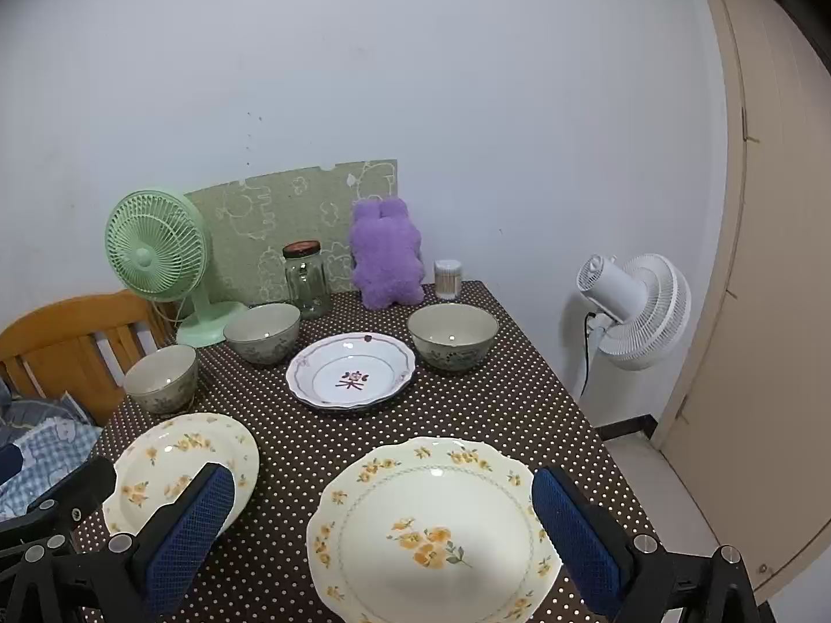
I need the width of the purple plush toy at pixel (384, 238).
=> Approx. 12.1 cm.
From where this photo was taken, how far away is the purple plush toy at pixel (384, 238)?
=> Approx. 61.6 cm.
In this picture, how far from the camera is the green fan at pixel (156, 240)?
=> Approx. 45.0 cm.
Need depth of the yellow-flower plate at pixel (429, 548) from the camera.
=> Approx. 27.8 cm.
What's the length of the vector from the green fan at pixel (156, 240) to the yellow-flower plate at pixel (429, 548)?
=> Approx. 55.2 cm.
